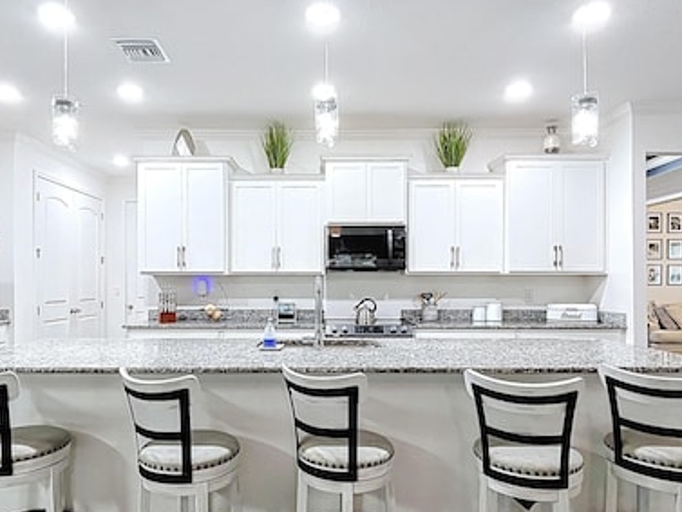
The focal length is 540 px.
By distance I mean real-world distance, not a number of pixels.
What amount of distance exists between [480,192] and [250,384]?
3279 mm

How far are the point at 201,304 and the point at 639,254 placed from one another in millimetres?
3936

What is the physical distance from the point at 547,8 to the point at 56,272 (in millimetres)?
5481

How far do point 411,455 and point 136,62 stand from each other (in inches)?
120

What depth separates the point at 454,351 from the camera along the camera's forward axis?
2.67 m

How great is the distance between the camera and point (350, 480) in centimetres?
201

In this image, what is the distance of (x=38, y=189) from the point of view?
5639 mm

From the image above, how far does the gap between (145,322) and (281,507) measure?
2874 mm

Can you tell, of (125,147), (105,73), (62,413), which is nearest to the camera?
(62,413)

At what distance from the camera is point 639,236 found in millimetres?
4646

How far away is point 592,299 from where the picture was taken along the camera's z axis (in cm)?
528

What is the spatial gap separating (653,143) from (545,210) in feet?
3.26

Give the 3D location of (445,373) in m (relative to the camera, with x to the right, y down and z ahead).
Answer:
(0.46, 0.52, 2.39)

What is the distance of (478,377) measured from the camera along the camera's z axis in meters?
2.02

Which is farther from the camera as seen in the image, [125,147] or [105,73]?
[125,147]

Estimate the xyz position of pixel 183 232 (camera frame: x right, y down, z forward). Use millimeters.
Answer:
(-1442, -210, 4882)

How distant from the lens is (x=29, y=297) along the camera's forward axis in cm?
541

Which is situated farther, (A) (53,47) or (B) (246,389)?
(A) (53,47)

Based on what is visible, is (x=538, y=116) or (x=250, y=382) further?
(x=538, y=116)

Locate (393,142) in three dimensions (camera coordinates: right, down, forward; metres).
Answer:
(0.50, -1.11, 5.33)

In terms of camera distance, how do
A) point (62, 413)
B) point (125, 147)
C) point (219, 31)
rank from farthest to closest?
point (125, 147) > point (219, 31) > point (62, 413)

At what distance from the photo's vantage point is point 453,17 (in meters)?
3.08

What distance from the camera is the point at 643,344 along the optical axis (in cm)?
461
